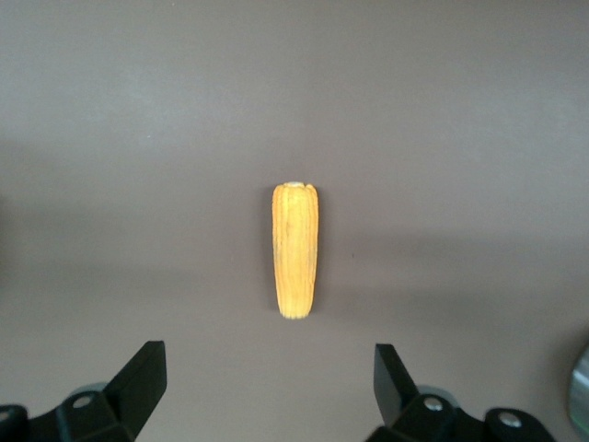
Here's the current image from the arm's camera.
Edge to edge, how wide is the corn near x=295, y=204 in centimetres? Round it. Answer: I'd put it at 5 cm.
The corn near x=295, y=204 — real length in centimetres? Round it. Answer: 16 cm or so.
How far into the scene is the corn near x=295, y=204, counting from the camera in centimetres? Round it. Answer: It's 38 cm away.
